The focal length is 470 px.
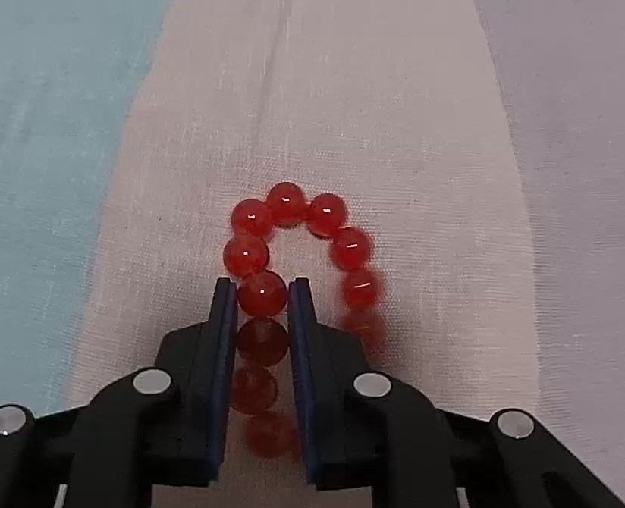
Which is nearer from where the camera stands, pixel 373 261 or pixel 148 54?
pixel 373 261

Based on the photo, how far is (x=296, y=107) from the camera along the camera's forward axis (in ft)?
0.547

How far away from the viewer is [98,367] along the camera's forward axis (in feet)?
0.434

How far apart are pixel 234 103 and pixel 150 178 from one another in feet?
0.140

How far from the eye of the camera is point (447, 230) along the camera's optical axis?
0.155m

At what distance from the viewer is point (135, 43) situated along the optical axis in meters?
0.173

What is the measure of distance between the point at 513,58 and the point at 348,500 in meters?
0.188

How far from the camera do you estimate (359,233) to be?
14.7cm

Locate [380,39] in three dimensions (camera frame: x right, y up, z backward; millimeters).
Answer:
(30, 89, -182)

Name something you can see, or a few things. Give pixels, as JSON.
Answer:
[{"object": "red bead bracelet", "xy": [293, 217]}]

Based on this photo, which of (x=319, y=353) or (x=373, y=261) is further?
(x=373, y=261)

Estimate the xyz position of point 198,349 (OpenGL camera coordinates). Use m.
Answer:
(-0.022, -0.020, -0.090)

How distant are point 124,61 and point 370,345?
0.145 m

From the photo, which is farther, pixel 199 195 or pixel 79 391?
pixel 199 195

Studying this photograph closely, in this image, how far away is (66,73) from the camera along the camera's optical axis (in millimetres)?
165

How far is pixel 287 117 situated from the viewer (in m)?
0.165

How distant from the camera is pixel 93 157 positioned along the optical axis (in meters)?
0.154

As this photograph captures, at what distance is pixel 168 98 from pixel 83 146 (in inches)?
1.49
